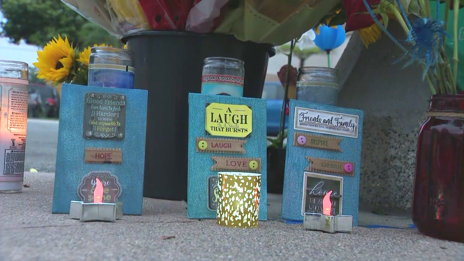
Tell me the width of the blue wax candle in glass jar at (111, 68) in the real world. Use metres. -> 0.063
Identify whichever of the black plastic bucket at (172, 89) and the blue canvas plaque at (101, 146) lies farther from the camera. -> black plastic bucket
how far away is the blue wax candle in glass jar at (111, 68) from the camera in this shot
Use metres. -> 0.959
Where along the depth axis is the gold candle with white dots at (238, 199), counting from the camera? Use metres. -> 0.899
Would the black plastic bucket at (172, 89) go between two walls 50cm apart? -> yes
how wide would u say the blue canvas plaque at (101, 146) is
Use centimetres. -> 11.6
